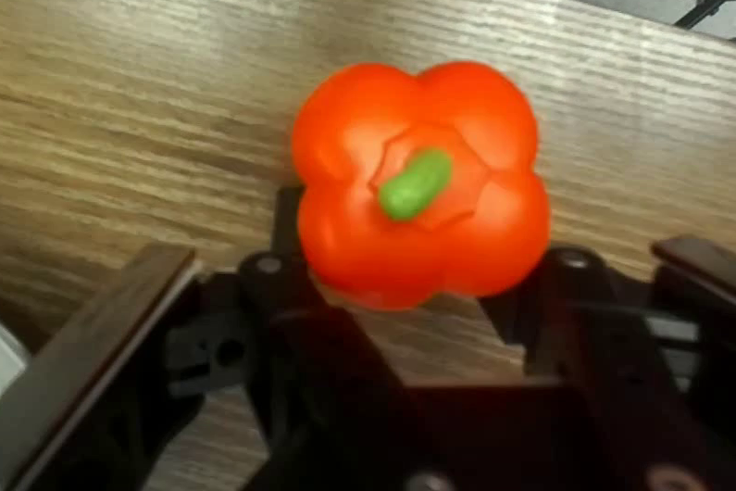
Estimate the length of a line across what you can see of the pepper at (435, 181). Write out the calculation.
Actual span ≈ 4.2 cm
Edge pixels: (303, 193), (536, 173)
Span in the image = √((536 − 303)² + (193 − 173)²) = 234 px
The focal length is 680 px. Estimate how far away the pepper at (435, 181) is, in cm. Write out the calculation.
Distance = focal length × actual span / span in the image = 680 × 4.2 / 234 = 12.2 cm
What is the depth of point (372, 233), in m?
0.115
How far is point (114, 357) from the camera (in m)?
0.098
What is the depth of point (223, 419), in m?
0.178
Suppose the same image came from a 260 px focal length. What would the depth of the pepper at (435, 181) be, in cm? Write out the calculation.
Distance = focal length × actual span / span in the image = 260 × 4.2 / 234 = 4.7 cm
